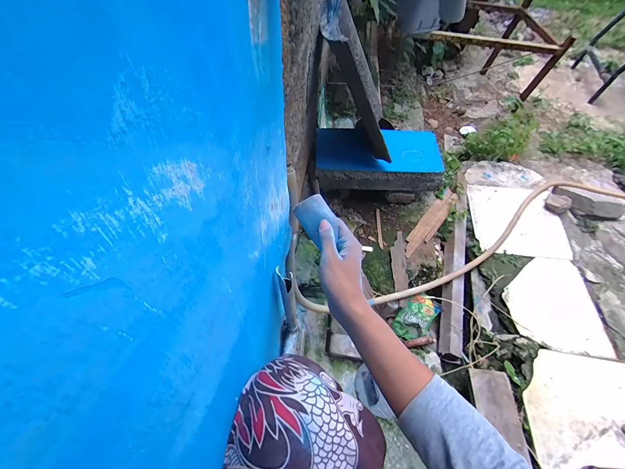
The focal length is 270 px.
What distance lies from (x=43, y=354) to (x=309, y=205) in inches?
13.55

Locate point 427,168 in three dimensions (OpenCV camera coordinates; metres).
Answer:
(0.339, -0.195, 0.800)

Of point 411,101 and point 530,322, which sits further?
point 411,101

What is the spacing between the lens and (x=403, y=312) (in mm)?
810

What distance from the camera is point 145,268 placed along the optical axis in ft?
0.329

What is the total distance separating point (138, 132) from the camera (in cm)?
8.7

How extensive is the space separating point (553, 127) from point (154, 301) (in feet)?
5.777

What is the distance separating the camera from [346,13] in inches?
25.08

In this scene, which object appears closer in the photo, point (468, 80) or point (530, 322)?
point (530, 322)

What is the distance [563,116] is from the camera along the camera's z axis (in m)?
1.371

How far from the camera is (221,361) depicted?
0.204m

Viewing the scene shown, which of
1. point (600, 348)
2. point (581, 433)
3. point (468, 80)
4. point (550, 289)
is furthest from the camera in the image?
point (468, 80)

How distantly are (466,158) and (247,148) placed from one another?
122.0 centimetres

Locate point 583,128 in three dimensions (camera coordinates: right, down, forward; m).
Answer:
(1.291, -0.503, 1.294)

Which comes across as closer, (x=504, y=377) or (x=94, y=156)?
(x=94, y=156)

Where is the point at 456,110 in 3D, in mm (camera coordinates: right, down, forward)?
(689, -594, 1298)

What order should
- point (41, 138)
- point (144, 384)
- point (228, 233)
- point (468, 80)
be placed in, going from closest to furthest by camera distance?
1. point (41, 138)
2. point (144, 384)
3. point (228, 233)
4. point (468, 80)

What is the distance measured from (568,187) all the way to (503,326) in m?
0.640

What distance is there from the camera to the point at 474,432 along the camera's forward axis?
0.916 feet

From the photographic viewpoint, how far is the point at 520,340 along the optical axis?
0.713 meters

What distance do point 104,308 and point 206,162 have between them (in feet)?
0.257

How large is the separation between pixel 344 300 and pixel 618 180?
61.08 inches

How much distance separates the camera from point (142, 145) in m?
0.090
